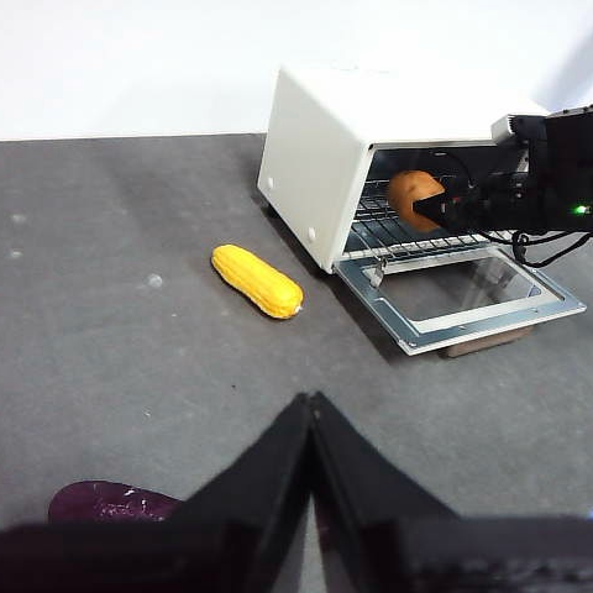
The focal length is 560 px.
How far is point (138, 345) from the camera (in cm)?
55.1
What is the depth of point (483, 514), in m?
0.493
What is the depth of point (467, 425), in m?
0.569
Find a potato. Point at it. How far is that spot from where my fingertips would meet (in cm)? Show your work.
Where the fingertips would meet: at (314, 432), depth ~ 12.3 cm
Potato: at (412, 199), depth ~ 69.5 cm
Ahead = object depth - fingertip depth = 69.5 - 12.3 = 57.2 cm
Right of the fingertips ~ 12.6 cm
Down from the fingertips ~ -15.1 cm
Distance = sqrt(ahead**2 + right**2 + down**2) = sqrt(57.2**2 + 12.6**2 + (-15.1)**2) = 60.5 cm
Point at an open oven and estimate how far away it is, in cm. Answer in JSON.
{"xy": [325, 148], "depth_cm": 62.8}
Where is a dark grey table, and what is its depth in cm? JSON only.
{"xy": [67, 321], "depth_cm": 55.3}
